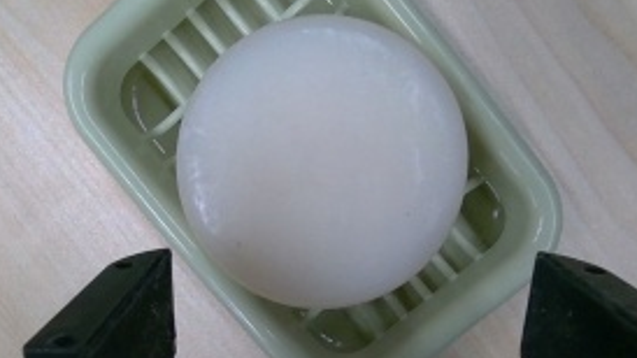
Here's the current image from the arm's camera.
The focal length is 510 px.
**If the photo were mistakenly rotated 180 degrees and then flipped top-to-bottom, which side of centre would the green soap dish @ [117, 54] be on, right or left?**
right

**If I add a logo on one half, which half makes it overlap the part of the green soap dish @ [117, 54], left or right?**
left

